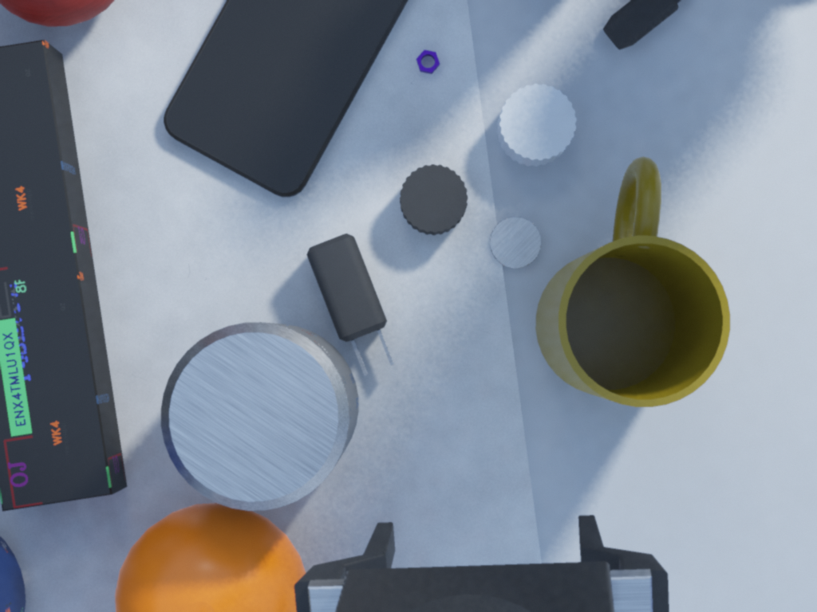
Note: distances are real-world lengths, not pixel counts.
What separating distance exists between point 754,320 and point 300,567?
236 mm

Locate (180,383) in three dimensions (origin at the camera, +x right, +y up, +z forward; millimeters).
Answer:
(-89, -30, 601)

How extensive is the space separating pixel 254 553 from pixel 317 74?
0.22 metres

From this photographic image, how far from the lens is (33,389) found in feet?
2.21

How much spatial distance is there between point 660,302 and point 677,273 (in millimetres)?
57

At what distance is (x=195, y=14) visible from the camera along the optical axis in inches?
28.12

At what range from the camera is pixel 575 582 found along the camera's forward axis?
427mm

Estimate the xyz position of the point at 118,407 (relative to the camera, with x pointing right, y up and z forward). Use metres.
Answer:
(-0.134, -0.047, 0.711)

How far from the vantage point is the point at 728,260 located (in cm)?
71.2

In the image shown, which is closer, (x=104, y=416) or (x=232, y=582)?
(x=232, y=582)

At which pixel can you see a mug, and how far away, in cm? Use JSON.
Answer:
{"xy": [635, 308], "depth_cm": 70.8}

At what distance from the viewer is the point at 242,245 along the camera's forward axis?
712 millimetres

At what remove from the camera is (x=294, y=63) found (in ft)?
2.31

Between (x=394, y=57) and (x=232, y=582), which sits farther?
(x=394, y=57)

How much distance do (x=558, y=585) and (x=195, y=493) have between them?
1.037ft

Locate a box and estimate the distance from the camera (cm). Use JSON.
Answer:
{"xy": [49, 300], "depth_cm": 67.5}

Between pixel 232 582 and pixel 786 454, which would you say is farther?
pixel 786 454

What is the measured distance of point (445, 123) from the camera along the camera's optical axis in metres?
0.71

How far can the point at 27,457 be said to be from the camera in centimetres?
67.4
